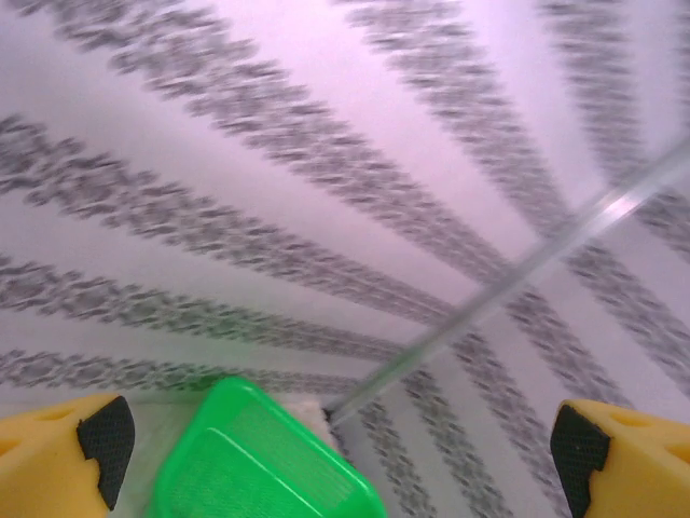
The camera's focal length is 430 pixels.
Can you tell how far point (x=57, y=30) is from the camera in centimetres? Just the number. 25.9
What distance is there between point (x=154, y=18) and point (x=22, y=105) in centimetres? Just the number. 10.7
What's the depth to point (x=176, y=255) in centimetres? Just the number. 44.2
